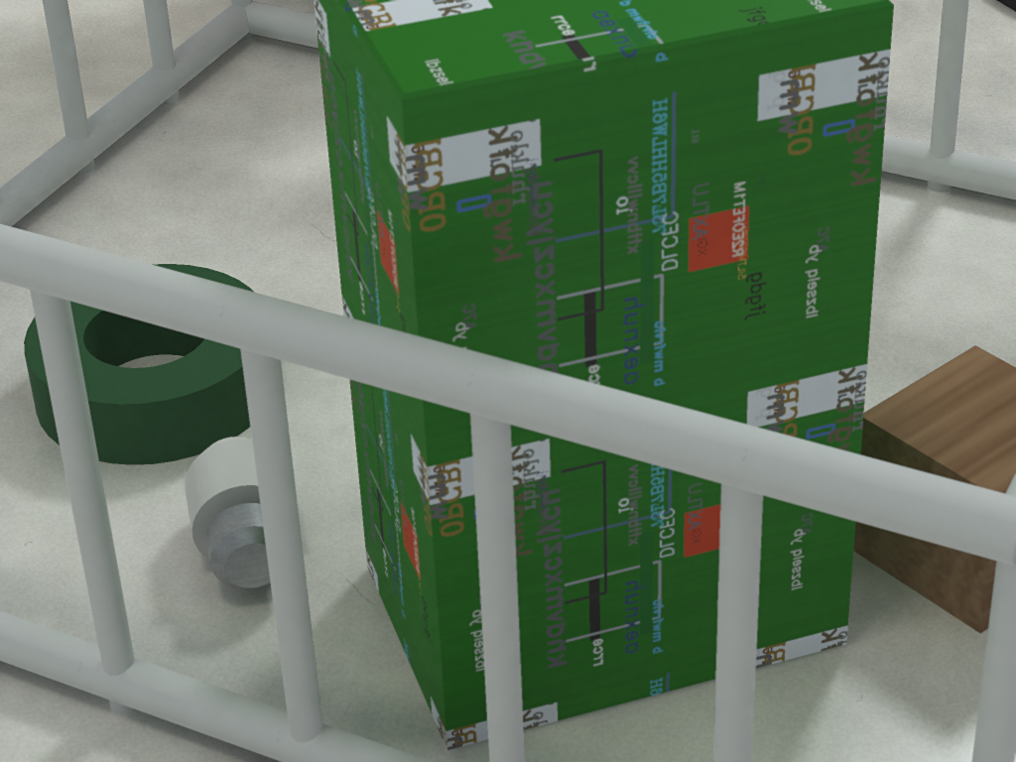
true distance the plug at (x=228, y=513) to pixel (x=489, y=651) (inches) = 4.3
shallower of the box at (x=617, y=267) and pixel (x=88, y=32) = box at (x=617, y=267)
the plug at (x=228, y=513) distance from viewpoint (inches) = 20.3
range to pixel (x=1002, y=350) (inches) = 23.3
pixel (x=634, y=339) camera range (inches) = 17.1
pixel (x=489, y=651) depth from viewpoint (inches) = 16.8
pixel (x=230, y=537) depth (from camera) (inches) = 20.1
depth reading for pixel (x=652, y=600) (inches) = 18.7
